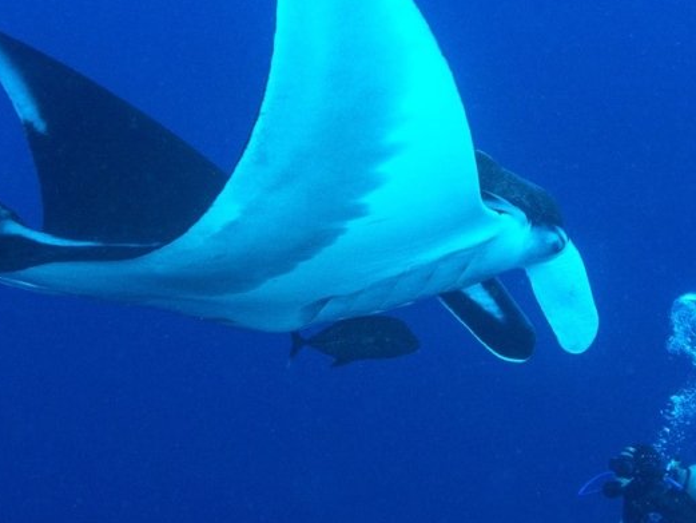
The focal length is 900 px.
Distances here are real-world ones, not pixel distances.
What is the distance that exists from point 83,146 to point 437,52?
1294mm

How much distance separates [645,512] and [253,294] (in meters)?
2.88

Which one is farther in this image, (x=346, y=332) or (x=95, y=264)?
(x=346, y=332)

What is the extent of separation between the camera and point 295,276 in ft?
8.92

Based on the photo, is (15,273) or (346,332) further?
(346,332)

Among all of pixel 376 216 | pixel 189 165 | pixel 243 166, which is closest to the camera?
pixel 243 166

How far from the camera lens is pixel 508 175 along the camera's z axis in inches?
117

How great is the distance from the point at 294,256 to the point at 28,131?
897mm

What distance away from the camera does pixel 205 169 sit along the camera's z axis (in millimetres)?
2949

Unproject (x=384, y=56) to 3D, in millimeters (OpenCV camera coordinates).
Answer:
(77, -438, 1922)

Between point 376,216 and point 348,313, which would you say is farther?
point 348,313

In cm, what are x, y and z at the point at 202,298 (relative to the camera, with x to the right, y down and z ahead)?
(-47, 12, 285)

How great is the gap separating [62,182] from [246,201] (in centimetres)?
89

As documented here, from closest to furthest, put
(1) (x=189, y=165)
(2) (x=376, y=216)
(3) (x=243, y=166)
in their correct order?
(3) (x=243, y=166), (2) (x=376, y=216), (1) (x=189, y=165)

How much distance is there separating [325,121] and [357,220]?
18.7 inches

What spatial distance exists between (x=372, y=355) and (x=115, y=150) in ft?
4.05

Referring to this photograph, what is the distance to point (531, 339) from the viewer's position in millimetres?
3559

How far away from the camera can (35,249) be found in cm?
218

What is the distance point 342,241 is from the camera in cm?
255

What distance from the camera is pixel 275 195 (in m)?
2.20

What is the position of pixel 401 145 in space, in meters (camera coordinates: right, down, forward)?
(0.13, -0.28, 2.17)

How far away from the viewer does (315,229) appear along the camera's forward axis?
2420 mm

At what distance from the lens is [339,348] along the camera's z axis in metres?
3.37
